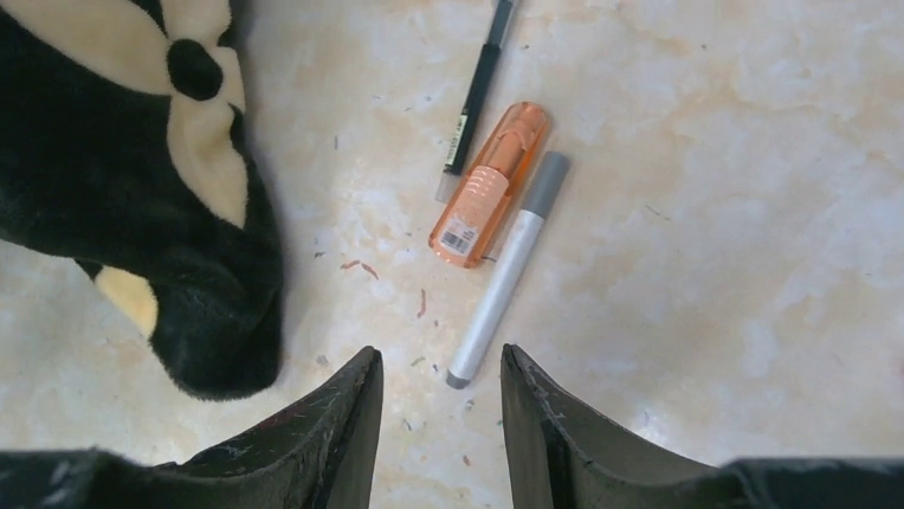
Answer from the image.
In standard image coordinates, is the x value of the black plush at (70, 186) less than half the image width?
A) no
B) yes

B) yes

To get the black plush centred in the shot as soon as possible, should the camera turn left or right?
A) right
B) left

B) left

